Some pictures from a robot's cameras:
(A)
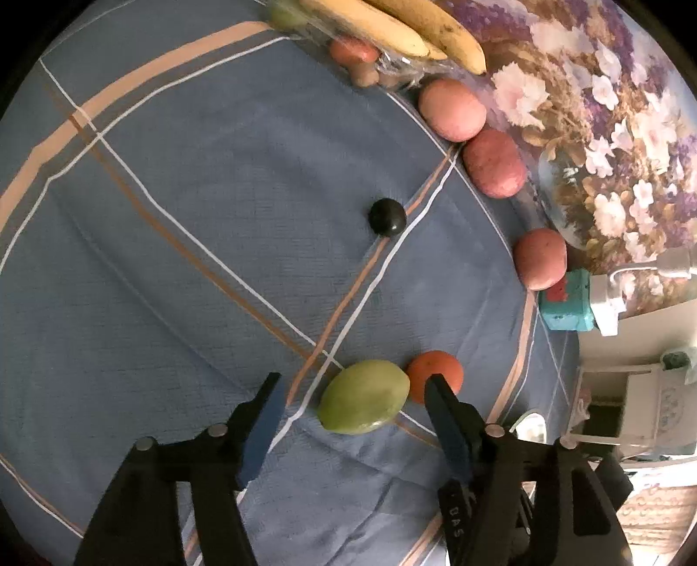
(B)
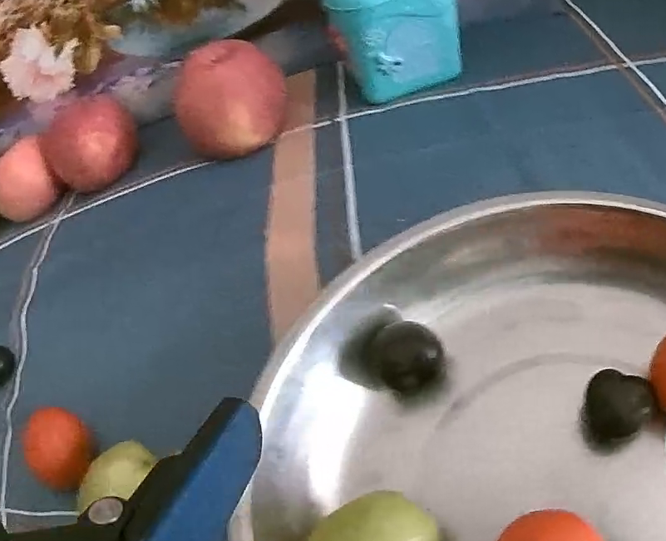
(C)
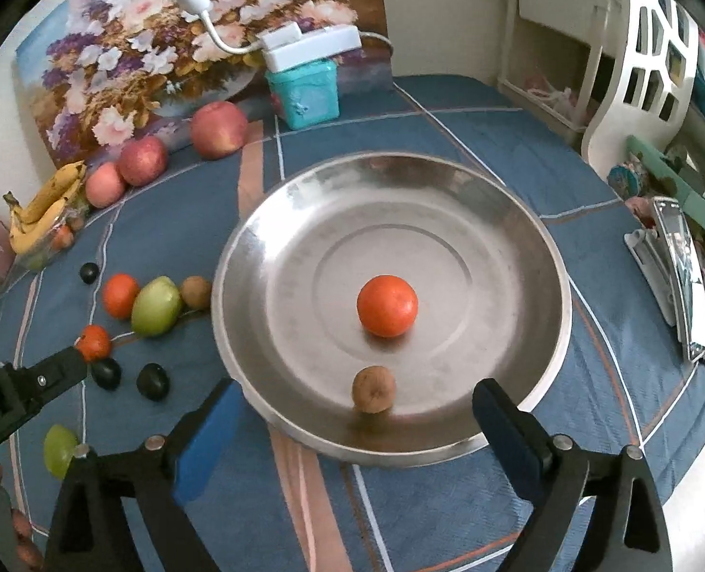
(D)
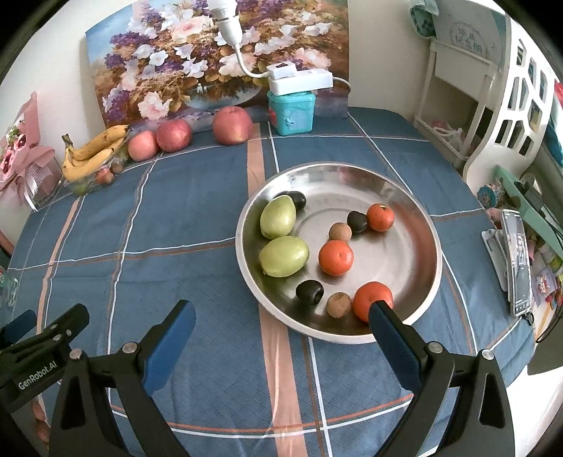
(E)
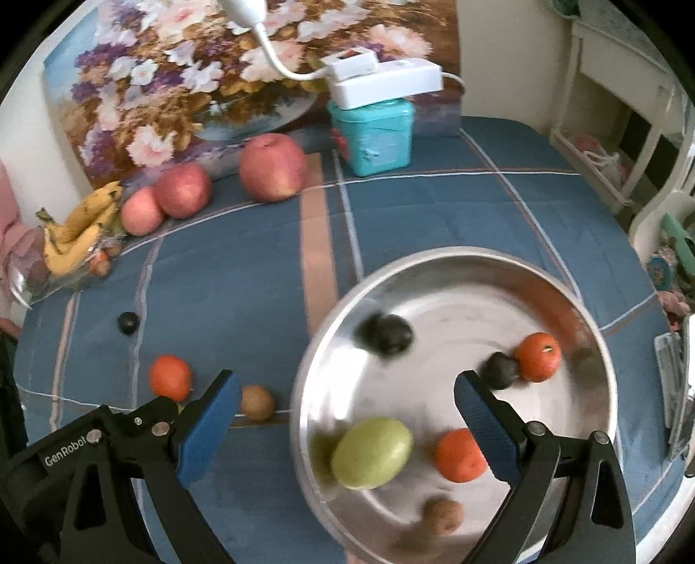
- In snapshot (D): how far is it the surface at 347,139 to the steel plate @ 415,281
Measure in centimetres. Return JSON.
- {"value_cm": 30.1}
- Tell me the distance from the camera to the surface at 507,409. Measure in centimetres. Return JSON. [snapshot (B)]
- {"value_cm": 18.4}
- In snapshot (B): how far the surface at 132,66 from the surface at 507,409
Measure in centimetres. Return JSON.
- {"value_cm": 37.5}
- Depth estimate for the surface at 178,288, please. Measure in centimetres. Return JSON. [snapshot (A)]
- {"value_cm": 11.0}
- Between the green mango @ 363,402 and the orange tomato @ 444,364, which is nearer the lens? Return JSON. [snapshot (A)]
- {"value": "green mango"}
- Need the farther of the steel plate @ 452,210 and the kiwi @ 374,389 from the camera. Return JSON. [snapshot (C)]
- {"value": "steel plate"}
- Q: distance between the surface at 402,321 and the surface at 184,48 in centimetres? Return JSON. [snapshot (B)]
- {"value_cm": 29.7}
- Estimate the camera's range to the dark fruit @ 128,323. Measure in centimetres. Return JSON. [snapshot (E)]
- {"value_cm": 21.4}
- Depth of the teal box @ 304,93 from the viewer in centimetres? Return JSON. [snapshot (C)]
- {"value_cm": 29.6}
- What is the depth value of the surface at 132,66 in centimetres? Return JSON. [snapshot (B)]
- {"value_cm": 37.6}
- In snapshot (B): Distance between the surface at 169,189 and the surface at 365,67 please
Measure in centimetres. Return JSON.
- {"value_cm": 15.2}
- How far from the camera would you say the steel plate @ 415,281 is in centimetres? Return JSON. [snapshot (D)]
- {"value_cm": 20.4}
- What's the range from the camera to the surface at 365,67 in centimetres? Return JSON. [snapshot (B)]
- {"value_cm": 30.7}
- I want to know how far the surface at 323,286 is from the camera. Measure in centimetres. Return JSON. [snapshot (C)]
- {"value_cm": 20.8}
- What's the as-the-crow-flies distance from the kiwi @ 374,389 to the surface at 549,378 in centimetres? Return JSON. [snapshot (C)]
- {"value_cm": 9.6}
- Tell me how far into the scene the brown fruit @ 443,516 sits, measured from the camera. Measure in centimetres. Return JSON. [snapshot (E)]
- {"value_cm": 11.2}
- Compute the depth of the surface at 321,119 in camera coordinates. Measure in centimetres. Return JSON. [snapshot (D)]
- {"value_cm": 42.8}
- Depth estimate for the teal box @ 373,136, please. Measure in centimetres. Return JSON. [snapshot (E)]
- {"value_cm": 23.6}
